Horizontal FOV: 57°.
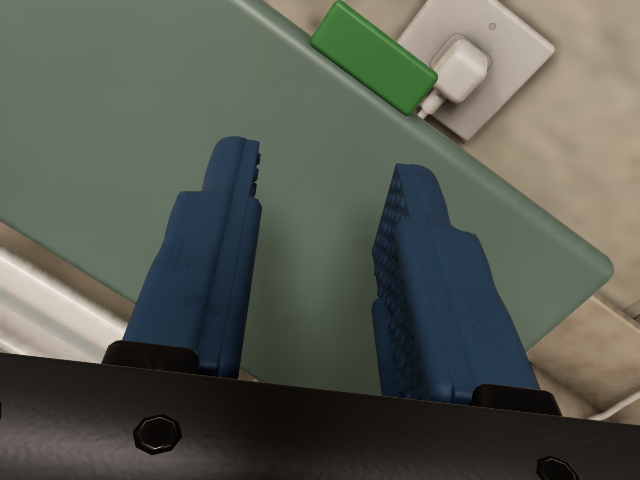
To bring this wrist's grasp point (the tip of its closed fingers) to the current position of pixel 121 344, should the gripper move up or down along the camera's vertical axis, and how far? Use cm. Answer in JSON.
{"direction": "down", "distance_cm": 2.5}

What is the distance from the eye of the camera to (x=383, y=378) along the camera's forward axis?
0.387 ft

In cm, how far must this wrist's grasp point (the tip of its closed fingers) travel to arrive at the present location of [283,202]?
7.5

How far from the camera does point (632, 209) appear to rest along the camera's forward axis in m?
0.429

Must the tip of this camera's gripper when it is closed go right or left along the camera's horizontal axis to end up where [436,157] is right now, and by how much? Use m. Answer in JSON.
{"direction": "right", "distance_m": 0.042}

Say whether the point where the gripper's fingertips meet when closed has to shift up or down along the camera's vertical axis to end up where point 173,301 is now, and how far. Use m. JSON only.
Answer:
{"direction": "down", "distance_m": 0.020}

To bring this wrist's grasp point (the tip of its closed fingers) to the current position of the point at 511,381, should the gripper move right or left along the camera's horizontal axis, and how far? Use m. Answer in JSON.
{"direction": "right", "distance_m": 0.029}

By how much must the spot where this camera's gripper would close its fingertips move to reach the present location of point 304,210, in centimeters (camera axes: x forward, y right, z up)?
(7.4, -0.6, 0.1)

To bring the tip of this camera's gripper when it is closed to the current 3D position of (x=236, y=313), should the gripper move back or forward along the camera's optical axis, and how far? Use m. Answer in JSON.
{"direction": "back", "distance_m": 0.061}

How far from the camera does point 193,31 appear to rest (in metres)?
0.202

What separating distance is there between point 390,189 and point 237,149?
0.132 ft

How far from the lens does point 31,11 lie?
206mm

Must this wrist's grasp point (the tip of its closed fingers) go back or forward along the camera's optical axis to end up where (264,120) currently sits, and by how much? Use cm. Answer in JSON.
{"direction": "forward", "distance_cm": 6.0}

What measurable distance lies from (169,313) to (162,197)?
0.153 meters

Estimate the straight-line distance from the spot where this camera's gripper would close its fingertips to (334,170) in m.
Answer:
0.067

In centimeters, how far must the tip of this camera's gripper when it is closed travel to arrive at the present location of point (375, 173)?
6.8

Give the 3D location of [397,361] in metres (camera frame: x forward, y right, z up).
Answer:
(0.117, 0.015, -0.024)

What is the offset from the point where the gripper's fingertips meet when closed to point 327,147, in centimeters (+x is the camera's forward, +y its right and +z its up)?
(6.2, 0.3, 2.3)

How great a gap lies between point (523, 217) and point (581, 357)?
1.129 ft

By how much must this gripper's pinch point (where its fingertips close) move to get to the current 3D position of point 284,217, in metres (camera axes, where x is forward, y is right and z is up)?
(0.076, -0.014, -0.002)
